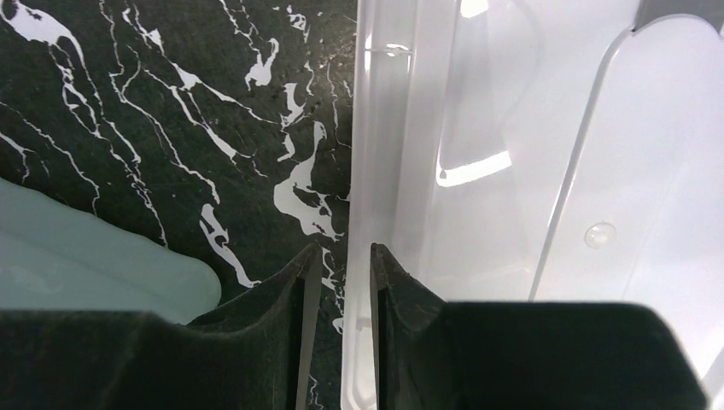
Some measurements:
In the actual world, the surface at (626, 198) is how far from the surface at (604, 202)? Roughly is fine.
Approximately 9 mm.
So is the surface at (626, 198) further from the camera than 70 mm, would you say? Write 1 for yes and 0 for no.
1
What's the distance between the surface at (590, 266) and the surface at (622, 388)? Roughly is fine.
Approximately 162 mm.
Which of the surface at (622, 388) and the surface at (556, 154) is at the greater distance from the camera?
The surface at (556, 154).
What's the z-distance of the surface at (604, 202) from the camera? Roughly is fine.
Approximately 155 mm.
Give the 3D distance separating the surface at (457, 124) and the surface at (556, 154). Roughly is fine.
Approximately 42 mm.
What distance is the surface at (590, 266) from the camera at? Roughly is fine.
Approximately 168 mm.
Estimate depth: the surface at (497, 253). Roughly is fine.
Approximately 172 mm.
